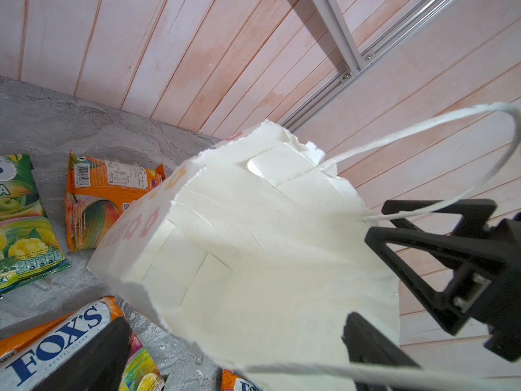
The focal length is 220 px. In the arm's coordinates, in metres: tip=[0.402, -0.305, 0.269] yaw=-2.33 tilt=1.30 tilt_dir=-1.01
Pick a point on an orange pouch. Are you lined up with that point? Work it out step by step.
Orange pouch: pixel (104, 183)
Spot straight below the gripper: (83, 376)
Error right in the image ≈ -0.068 m (as if seen from straight overhead; perspective puts the point's pixel right of the landing spot)
Error up in the image ≈ 0.200 m
Image right, in the arm's axes = (cos(yaw), sin(yaw)) = (cos(-2.33), sin(-2.33)) = (-0.688, -0.725)
Image up, in the arm's axes = (-sin(yaw), cos(yaw)) = (0.725, -0.688)
Move = error right × image right + error up × image up = -0.068 × (-0.688, -0.725) + 0.200 × (0.725, -0.688) = (0.192, -0.088) m
Target = tip + move = (0.402, -0.305) + (0.192, -0.088) = (0.594, -0.393) m
Length of the move = √(0.192² + (-0.088)²) = 0.211 m
Lined up (within 0.02 m)? 0.211 ≥ 0.02, so no
